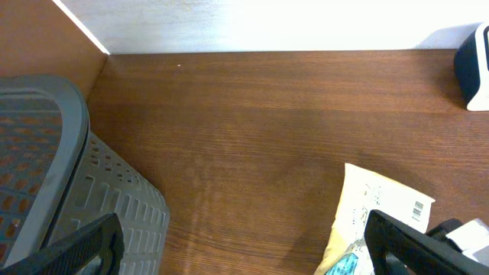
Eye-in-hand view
The along-axis distance from the fingertips to the grey perforated basket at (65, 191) works out to seven centimetres.
For alignment with the grey perforated basket, the direction of travel is left.
